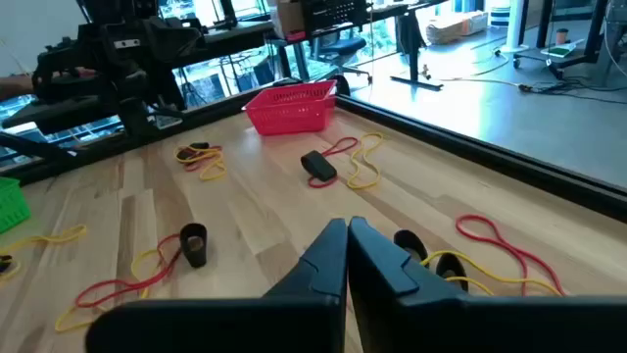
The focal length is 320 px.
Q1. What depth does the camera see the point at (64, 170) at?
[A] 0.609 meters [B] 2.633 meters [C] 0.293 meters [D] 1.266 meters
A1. A

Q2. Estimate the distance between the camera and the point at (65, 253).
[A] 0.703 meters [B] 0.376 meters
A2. B

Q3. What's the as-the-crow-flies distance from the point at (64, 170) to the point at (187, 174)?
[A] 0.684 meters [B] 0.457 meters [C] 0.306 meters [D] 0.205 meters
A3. C

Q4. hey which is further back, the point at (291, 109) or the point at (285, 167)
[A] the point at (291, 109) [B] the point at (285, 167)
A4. A

